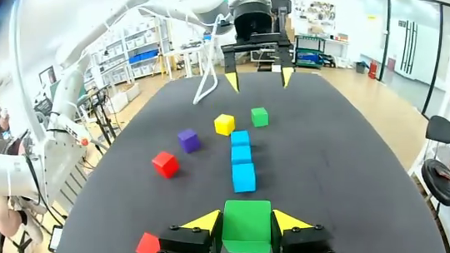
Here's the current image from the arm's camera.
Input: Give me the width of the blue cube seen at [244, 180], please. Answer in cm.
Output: I'd say 3.0 cm.
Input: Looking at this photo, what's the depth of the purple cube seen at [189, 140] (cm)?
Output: I'd say 31.0 cm.
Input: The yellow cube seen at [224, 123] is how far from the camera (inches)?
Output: Somewhere near 13.5 in.
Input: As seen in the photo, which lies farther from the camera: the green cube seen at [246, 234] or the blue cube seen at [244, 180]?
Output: The blue cube is further away.
